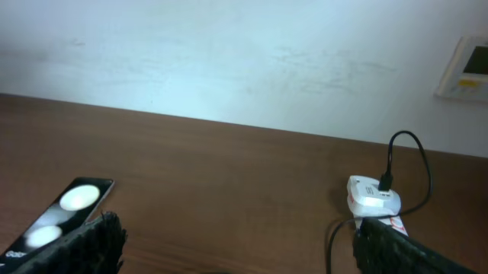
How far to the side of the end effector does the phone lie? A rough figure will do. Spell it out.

Left: twenty-seven centimetres.

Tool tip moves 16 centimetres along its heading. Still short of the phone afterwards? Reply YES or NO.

YES.

